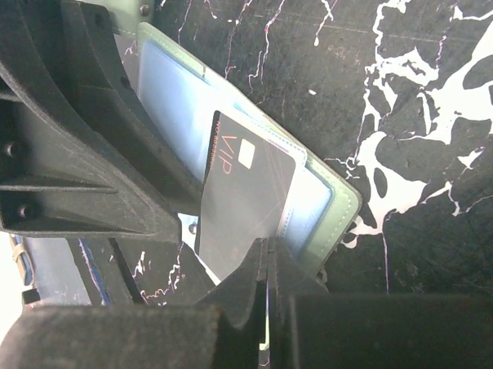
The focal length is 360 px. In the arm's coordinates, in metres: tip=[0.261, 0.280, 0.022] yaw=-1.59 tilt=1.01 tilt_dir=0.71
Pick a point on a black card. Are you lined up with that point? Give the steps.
Black card: at (250, 167)
Where the gripper would land if it went straight down: (288, 238)
Error right in the image ≈ -0.014 m
Error up in the image ≈ 0.031 m
Image right, in the arm's axes = (cos(yaw), sin(yaw)) = (cos(-1.59), sin(-1.59)) = (-0.019, -1.000)
Image up, in the arm's axes = (-sin(yaw), cos(yaw)) = (1.000, -0.019)
Move = error right · image right + error up · image up = -0.014 · (-0.019, -1.000) + 0.031 · (1.000, -0.019) = (0.031, 0.013) m
Target = tip + move = (0.261, 0.280) + (0.031, 0.013) = (0.292, 0.293) m
Length of the move = √(0.031² + 0.013²) = 0.034 m
Lined up (within 0.02 m)? 0.034 ≥ 0.02, so no
